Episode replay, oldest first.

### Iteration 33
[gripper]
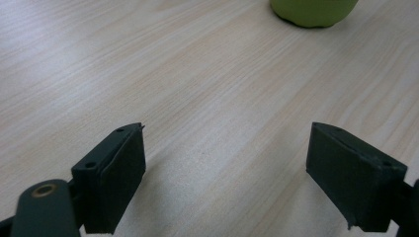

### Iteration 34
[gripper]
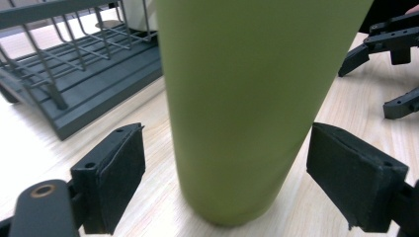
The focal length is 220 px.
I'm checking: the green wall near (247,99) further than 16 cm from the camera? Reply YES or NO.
NO

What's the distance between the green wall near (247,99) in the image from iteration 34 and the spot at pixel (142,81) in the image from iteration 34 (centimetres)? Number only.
19.8

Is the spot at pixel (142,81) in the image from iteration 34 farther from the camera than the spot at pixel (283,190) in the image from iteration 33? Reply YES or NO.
YES

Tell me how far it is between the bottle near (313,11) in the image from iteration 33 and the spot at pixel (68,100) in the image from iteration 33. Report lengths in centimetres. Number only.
18.3

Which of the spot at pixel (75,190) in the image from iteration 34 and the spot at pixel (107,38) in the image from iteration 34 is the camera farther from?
spot at pixel (107,38) in the image from iteration 34

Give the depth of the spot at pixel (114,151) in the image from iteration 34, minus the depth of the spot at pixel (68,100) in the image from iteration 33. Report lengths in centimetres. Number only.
-6.1

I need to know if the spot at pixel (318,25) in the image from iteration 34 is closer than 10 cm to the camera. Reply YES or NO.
YES

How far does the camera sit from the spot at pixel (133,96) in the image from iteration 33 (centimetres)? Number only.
13.5

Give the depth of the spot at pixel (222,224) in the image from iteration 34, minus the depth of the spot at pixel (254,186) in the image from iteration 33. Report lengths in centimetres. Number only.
2.9

